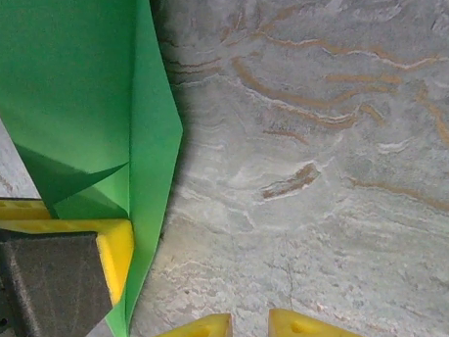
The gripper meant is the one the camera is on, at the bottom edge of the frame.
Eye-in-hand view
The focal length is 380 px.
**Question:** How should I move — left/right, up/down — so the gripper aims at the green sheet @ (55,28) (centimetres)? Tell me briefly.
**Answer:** Approximately 7.3 centimetres to the left and 6.4 centimetres up.

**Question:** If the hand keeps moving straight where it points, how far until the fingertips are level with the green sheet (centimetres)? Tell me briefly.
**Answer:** Approx. 8.5 centimetres.

